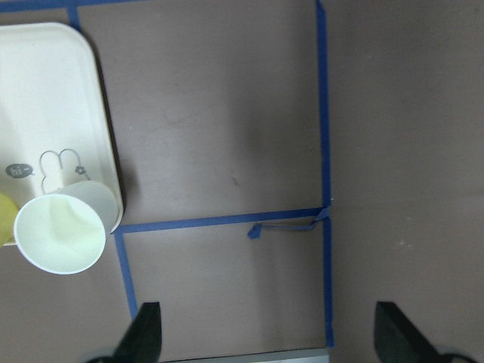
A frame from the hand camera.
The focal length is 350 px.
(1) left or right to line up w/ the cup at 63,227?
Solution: left
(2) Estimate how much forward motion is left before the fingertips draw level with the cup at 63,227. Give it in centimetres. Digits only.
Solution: 20.4
